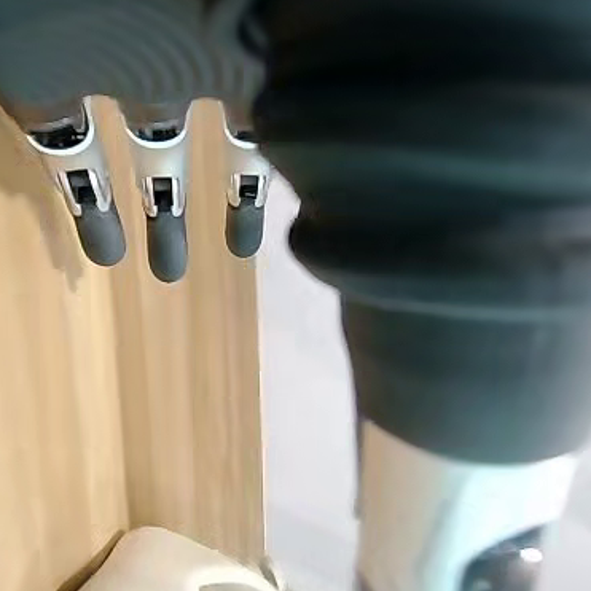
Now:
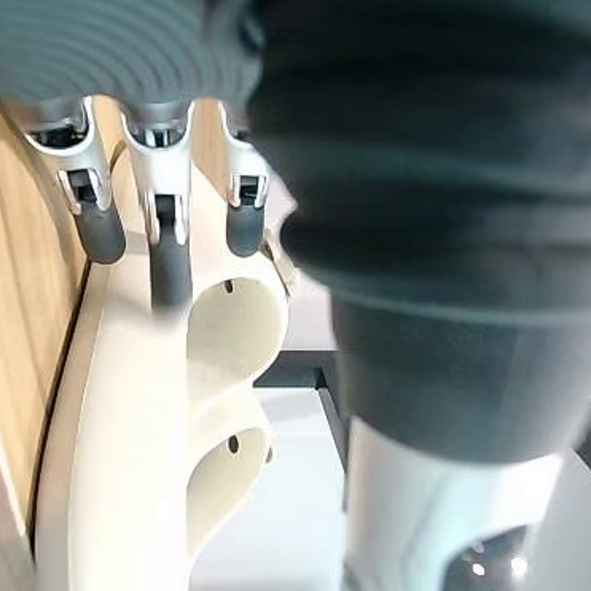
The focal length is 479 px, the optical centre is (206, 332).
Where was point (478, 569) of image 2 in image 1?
on the gripper
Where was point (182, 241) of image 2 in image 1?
moved
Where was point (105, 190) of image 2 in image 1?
on the gripper
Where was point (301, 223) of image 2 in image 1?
on the gripper
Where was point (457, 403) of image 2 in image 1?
on the gripper
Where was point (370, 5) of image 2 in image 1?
on the gripper
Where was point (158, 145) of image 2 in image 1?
on the gripper
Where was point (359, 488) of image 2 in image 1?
on the gripper
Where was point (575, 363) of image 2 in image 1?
on the gripper
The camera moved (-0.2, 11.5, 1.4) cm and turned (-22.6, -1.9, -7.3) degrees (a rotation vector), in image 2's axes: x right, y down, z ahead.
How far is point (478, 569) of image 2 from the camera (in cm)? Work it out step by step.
In image 1: it moves with the camera, so can't triangulate
Estimated depth ≈ 7.4 cm
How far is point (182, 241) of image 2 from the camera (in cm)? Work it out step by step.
In image 1: it moved, so can't triangulate
Estimated depth ≈ 11.4 cm
